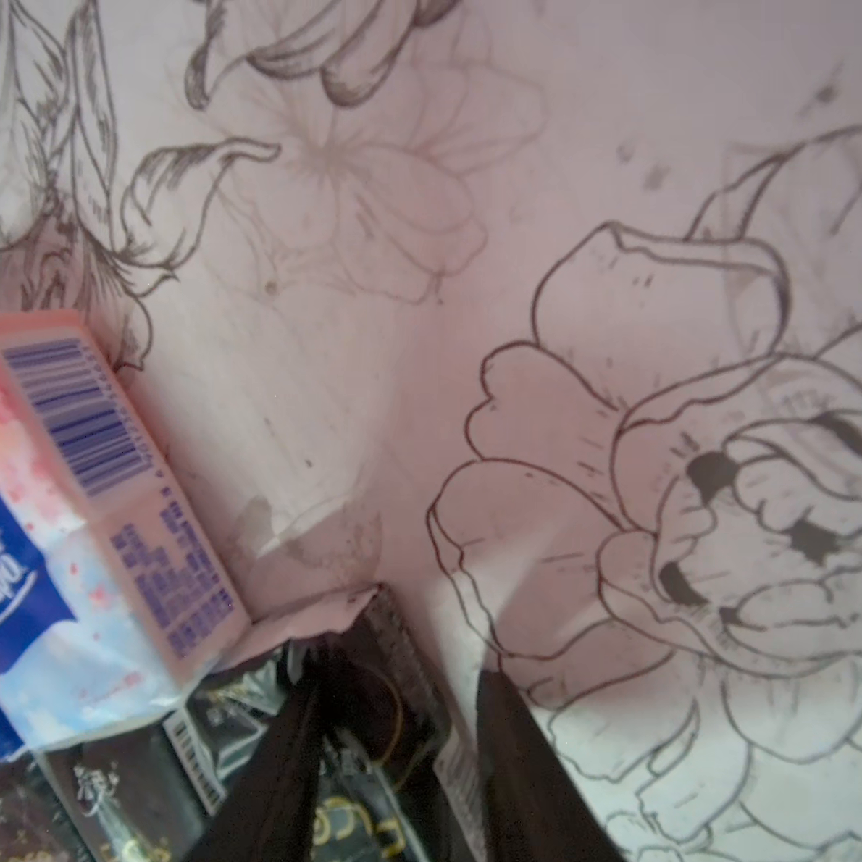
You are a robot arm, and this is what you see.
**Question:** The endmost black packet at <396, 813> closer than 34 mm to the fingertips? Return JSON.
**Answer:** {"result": true}

